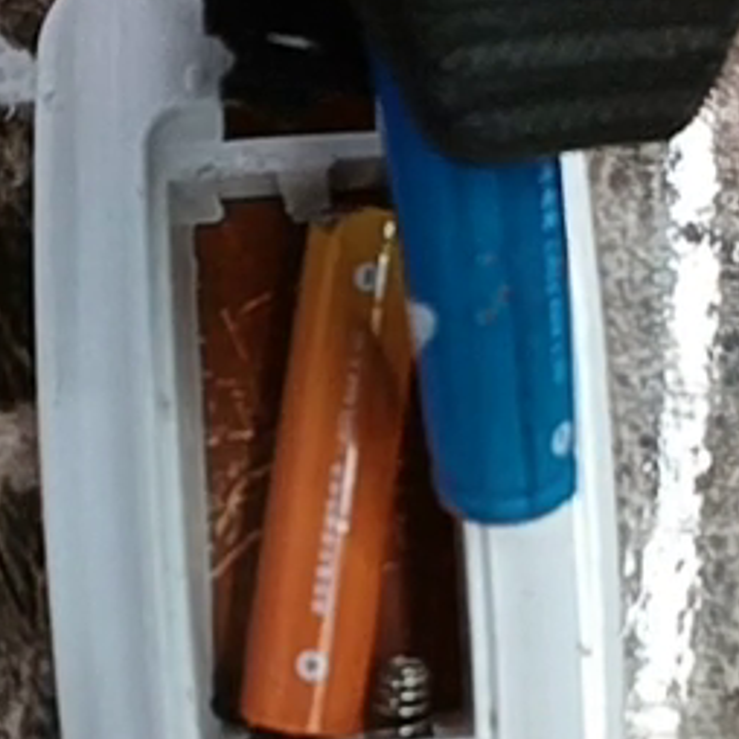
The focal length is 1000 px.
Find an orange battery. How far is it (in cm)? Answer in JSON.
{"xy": [353, 353], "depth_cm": 7.6}
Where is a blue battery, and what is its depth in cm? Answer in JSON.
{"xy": [481, 228], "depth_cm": 5.3}
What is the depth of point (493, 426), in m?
0.060
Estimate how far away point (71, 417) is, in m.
0.078
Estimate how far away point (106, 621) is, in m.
0.077
